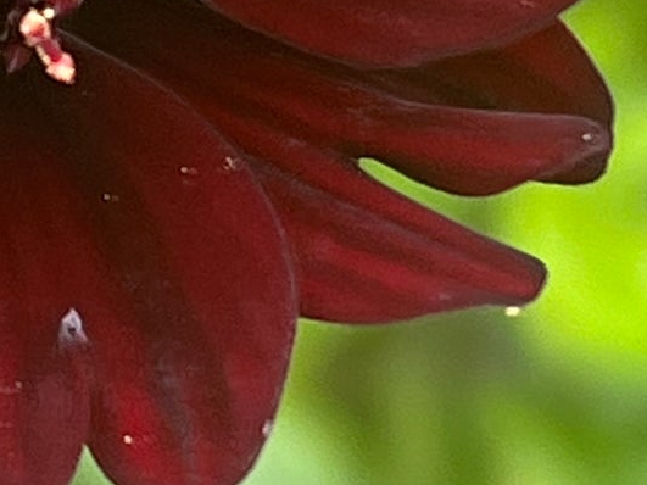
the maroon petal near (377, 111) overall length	17 millimetres.
